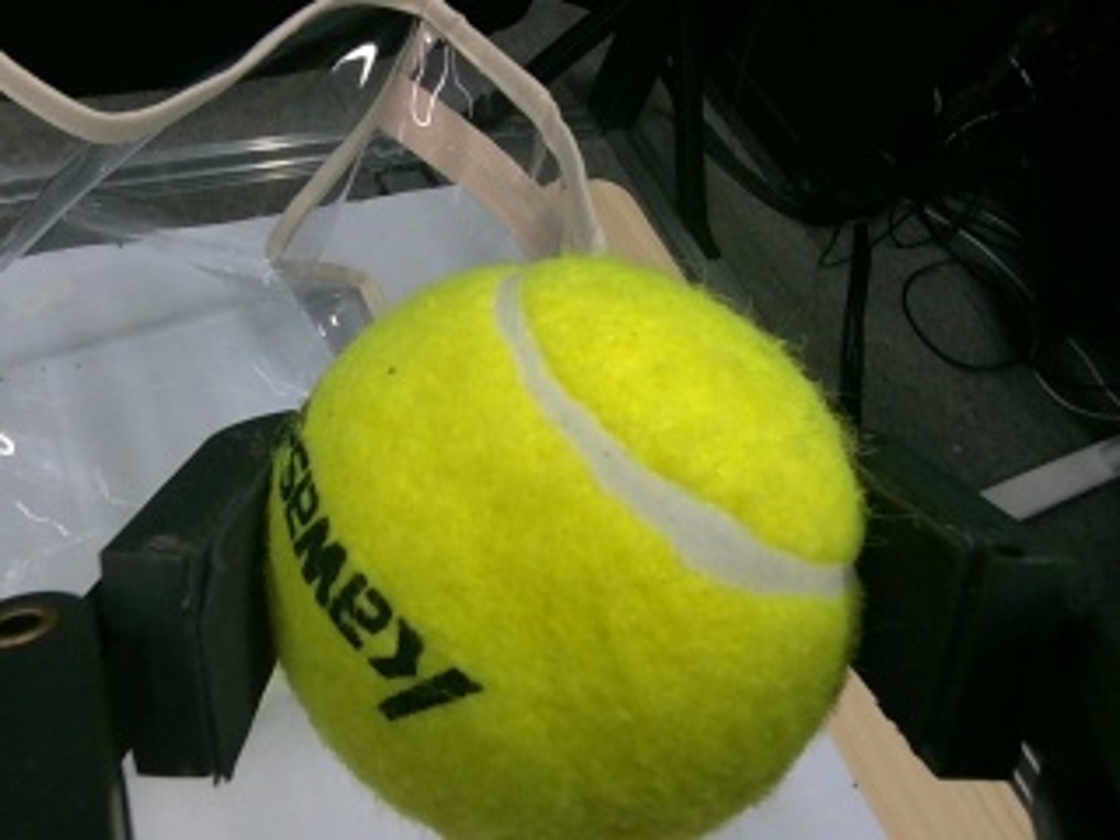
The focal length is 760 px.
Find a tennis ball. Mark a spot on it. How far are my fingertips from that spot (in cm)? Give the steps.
Where the fingertips would meet: at (542, 463), depth ≈ 11.2 cm
Tennis ball: at (568, 509), depth ≈ 6.3 cm
Forward = object depth − fingertip depth = 6.3 − 11.2 = -4.9 cm
Right of the fingertips ≈ -0.2 cm
Down from the fingertips ≈ 0.1 cm
Total distance = √(forward² + right² + down²) = √((-4.9)² + (-0.2)² + 0.1²) = 4.9 cm
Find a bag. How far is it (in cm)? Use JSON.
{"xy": [22, 323], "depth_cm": 37.4}
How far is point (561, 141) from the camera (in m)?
0.273
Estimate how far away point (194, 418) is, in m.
0.378
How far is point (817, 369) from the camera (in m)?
1.369
